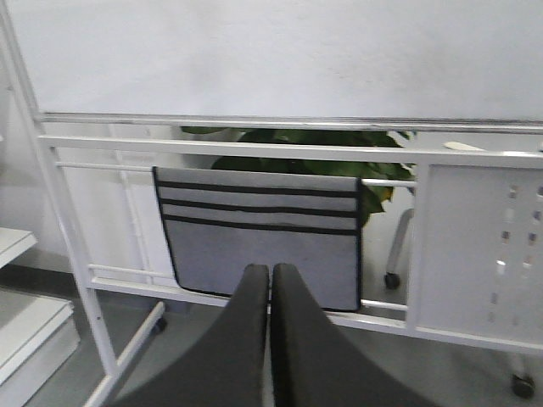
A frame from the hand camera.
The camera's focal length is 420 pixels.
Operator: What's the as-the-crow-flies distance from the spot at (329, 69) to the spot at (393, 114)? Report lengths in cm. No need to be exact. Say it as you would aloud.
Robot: Twelve centimetres.
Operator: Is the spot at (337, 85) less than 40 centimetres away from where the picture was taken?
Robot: No.
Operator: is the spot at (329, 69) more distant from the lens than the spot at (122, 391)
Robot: No.
